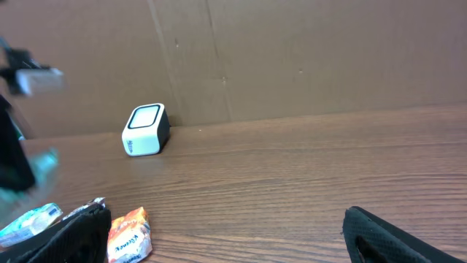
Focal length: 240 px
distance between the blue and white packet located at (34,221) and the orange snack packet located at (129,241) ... 19.3 centimetres
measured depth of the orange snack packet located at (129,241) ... 29.6 centimetres
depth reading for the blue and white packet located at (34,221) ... 36.7 centimetres
